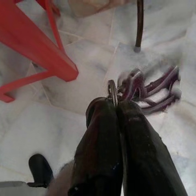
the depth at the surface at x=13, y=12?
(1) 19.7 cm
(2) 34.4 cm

2

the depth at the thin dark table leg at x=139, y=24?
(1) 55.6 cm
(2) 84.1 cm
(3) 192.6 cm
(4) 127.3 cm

1

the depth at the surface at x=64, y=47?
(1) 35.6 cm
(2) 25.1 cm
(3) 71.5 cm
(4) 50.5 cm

3

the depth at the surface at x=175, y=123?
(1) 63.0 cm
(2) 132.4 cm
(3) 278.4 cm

1

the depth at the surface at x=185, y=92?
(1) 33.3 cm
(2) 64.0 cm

2

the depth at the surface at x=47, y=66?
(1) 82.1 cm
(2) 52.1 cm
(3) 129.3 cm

2

